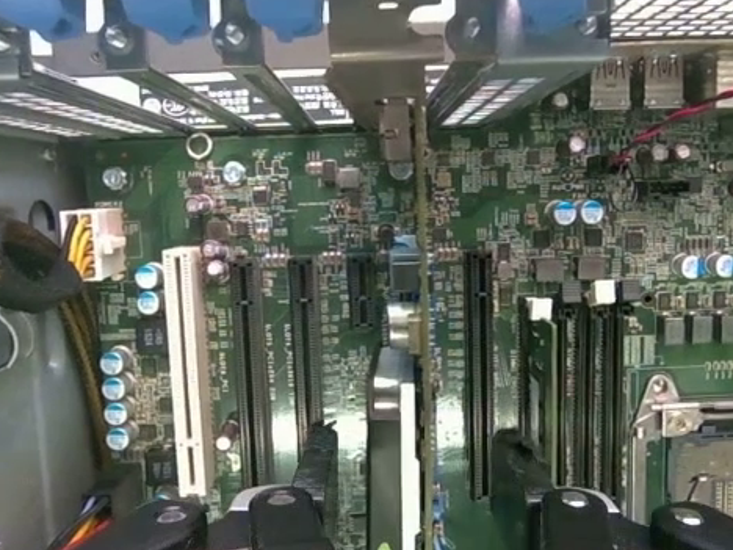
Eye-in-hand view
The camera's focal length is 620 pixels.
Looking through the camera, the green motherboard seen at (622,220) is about 8.5 in away.
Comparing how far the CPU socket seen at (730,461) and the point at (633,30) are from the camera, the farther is the CPU socket seen at (730,461).
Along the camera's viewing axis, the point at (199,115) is 6.8 in out.
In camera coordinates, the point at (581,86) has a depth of 8.1 in.
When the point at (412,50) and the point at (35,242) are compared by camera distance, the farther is the point at (35,242).
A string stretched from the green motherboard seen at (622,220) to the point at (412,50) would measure 5.5 in.
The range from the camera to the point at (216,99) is 5.9 in.
